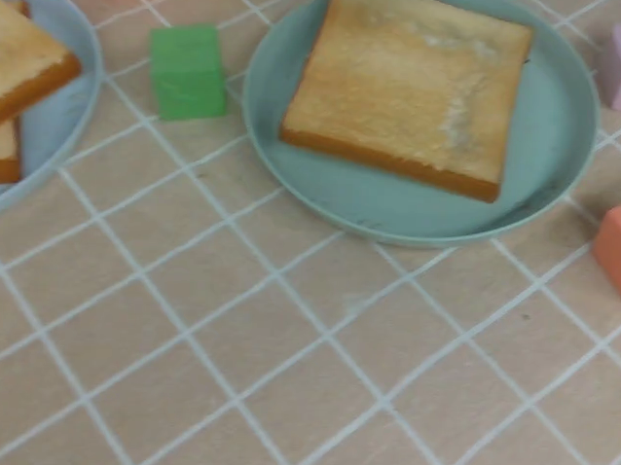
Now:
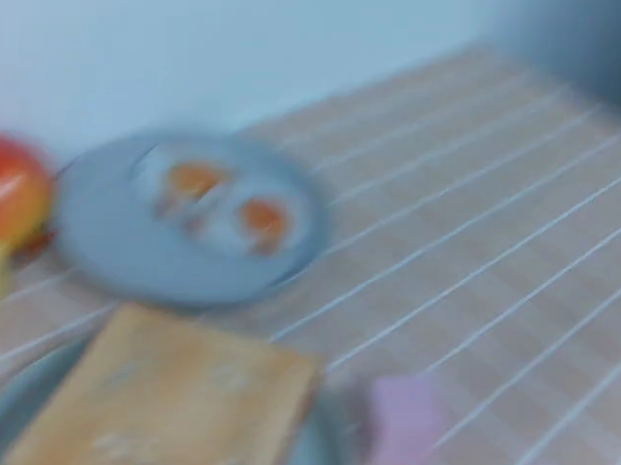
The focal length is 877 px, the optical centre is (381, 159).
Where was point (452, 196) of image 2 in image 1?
out of view
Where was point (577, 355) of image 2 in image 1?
out of view
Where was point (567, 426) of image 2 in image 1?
out of view
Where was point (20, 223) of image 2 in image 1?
out of view
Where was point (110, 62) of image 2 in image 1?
out of view
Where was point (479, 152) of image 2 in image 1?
out of view
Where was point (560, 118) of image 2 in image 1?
out of view
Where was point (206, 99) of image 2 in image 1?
out of view
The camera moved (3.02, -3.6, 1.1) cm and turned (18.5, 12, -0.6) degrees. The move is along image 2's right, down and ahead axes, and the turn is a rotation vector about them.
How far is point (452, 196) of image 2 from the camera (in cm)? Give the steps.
Match in image 1: out of view, so can't triangulate
Estimated depth ≈ 79.1 cm
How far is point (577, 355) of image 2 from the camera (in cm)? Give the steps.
Match in image 1: out of view, so can't triangulate
Estimated depth ≈ 63.5 cm
